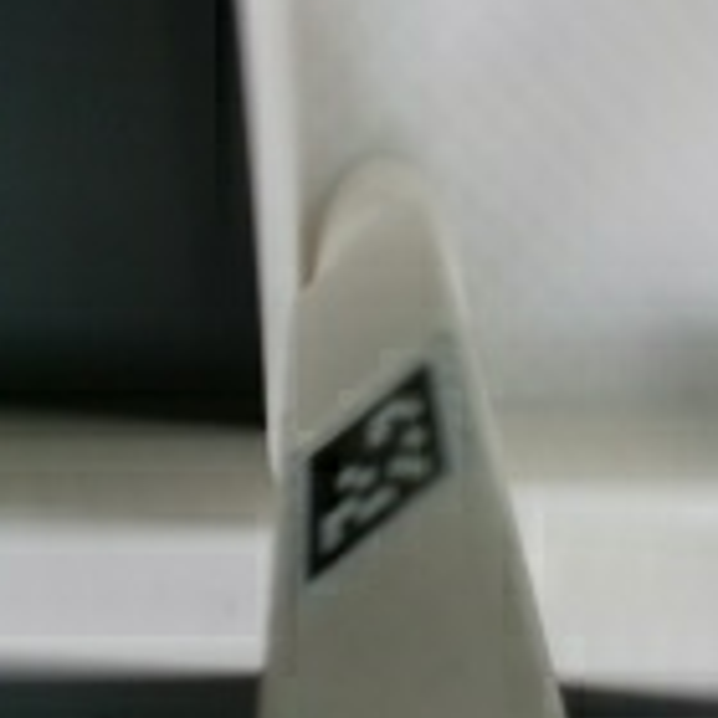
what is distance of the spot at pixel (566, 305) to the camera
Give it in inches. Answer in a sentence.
The depth of the spot at pixel (566, 305) is 7.6 inches.
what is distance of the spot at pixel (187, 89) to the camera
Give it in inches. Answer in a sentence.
The depth of the spot at pixel (187, 89) is 7.3 inches.
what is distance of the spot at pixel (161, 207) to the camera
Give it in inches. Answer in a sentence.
The depth of the spot at pixel (161, 207) is 7.5 inches.
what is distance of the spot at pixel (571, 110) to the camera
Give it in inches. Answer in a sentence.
The depth of the spot at pixel (571, 110) is 7.2 inches.
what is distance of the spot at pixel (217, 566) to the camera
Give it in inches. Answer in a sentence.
The depth of the spot at pixel (217, 566) is 7.2 inches.
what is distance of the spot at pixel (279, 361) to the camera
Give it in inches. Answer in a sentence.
The depth of the spot at pixel (279, 361) is 6.7 inches.
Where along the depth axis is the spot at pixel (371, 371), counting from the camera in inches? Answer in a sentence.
In camera coordinates, the spot at pixel (371, 371) has a depth of 5.0 inches.
